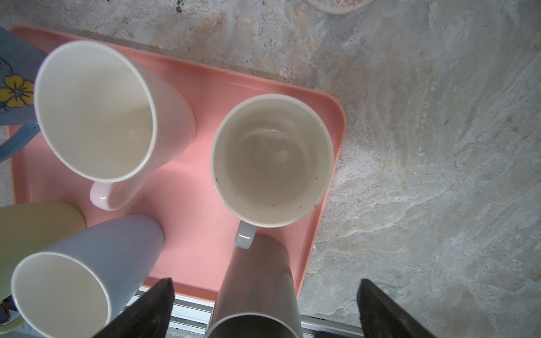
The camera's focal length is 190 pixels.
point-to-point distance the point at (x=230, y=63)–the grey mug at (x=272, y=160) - 4.3 inches
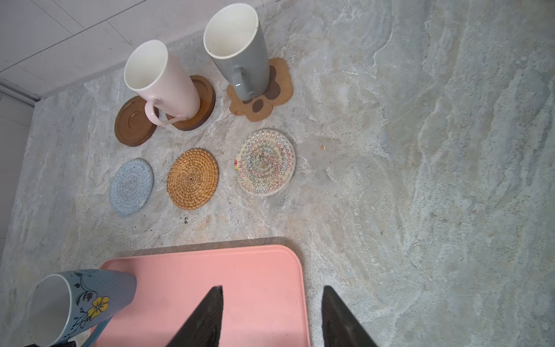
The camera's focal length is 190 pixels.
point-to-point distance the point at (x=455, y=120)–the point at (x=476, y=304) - 8.4 inches
